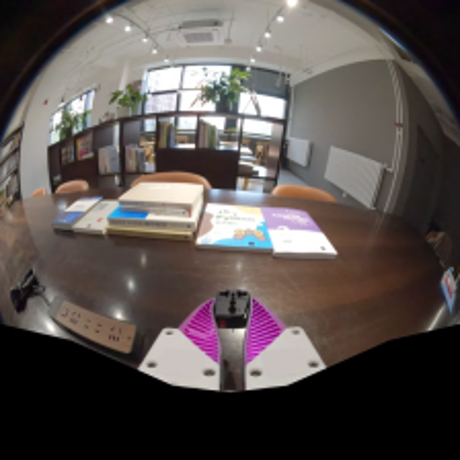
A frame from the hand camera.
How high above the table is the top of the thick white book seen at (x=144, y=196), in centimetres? roughly 8.8 cm
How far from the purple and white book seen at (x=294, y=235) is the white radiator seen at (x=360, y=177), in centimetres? roughly 270.3 cm
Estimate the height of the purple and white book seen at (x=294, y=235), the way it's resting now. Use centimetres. roughly 1.6 cm
